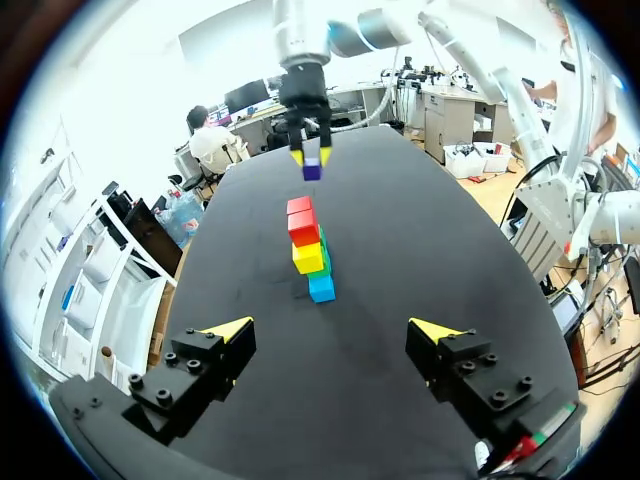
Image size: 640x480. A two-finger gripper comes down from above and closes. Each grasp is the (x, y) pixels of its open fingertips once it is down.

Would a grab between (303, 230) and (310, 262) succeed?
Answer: No

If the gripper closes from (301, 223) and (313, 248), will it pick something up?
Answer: No

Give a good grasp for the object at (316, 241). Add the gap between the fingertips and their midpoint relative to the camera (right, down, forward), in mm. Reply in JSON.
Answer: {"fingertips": [[287, 239], [327, 230]], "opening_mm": 52, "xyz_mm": [-29, -13, 267]}

